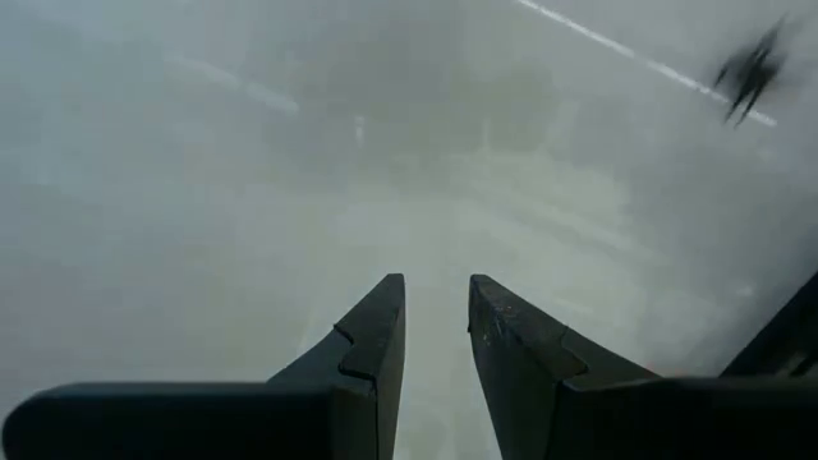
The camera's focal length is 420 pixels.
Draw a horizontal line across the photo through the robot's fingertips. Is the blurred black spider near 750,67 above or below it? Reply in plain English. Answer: The blurred black spider near 750,67 appears above the robot's fingertips in the photo.
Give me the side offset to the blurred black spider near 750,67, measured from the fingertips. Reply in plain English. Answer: Lining my fingers up with the blurred black spider near 750,67 takes a sideways move of 12.1 cm right.
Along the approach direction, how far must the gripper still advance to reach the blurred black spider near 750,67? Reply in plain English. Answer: In the gripper's forward direction, the gap from the tips to the blurred black spider near 750,67 measures 7.4 cm.
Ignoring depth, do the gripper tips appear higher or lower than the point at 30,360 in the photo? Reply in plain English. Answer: In the photo, the gripper tips appear higher than the point at 30,360.
